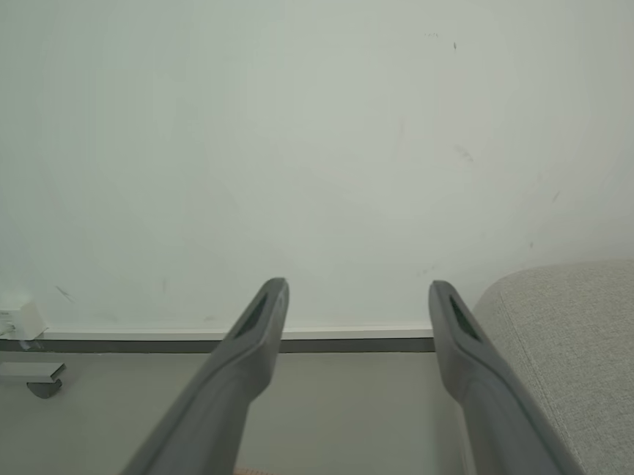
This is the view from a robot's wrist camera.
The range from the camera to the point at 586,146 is 54.2 centimeters.
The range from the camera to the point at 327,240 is 70.9 centimeters.
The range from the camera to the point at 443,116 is 57.6 centimeters.
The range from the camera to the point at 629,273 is 33.7 centimeters.
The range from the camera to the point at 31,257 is 87.3 centimeters.
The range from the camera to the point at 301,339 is 80.9 centimeters.
